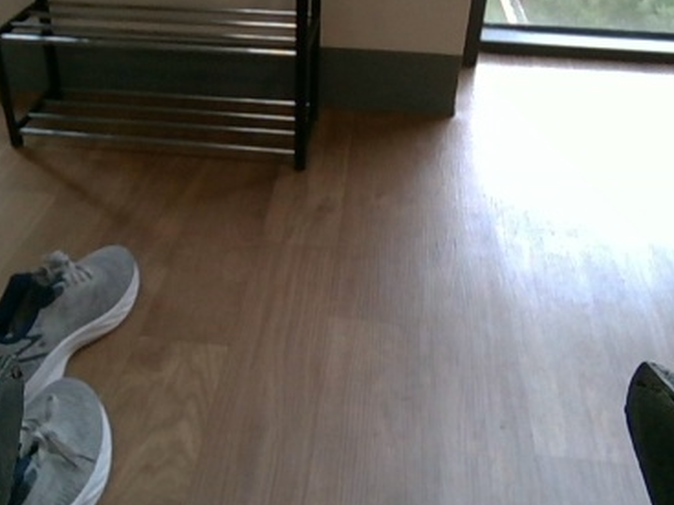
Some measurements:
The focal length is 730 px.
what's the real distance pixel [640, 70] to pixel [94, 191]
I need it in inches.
approx 46.7 inches
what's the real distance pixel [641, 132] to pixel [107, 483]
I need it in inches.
approx 43.9 inches
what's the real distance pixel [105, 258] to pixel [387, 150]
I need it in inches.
approx 21.6 inches
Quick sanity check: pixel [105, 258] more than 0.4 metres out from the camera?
yes
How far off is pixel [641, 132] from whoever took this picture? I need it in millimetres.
Estimated at 1362 millimetres.
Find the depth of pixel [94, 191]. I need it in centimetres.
About 110.1 centimetres.
